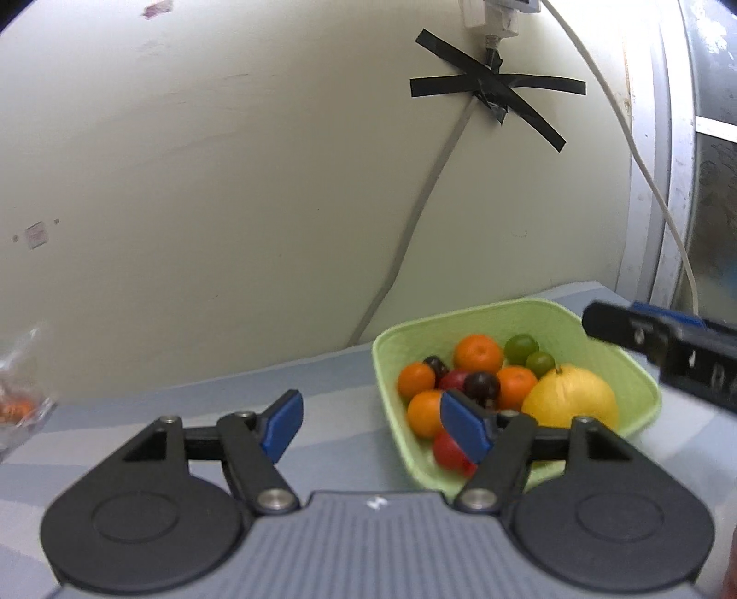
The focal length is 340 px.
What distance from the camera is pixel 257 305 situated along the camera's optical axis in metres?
0.34

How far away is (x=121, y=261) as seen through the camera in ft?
0.92

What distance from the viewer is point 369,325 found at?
1.263ft

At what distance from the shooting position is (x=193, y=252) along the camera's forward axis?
0.30 meters

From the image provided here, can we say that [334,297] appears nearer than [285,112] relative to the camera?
No

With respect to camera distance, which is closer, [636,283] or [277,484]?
[277,484]

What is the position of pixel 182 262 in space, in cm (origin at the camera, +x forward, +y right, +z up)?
(30.1, -19.5, 5.1)

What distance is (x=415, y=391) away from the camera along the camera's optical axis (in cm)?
24.8

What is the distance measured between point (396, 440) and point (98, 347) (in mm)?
369

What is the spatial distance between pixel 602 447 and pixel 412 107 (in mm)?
318

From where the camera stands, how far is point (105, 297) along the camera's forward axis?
28.9cm

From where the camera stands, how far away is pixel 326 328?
374mm

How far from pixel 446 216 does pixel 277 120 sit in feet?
0.64

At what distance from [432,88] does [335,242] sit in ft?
0.60

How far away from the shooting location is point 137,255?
283 mm

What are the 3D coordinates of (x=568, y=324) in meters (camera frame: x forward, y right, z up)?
(0.267, 0.166, -0.008)

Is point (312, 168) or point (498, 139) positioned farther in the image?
point (498, 139)

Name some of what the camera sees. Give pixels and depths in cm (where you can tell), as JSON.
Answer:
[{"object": "red fruit", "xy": [448, 454], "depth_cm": 19.4}, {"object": "big yellow citrus", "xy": [570, 398], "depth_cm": 17.2}, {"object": "clear bag", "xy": [21, 405]}, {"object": "striped cloth", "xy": [321, 383], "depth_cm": 32.8}, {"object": "green bowl", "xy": [642, 379], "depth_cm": 17.8}]
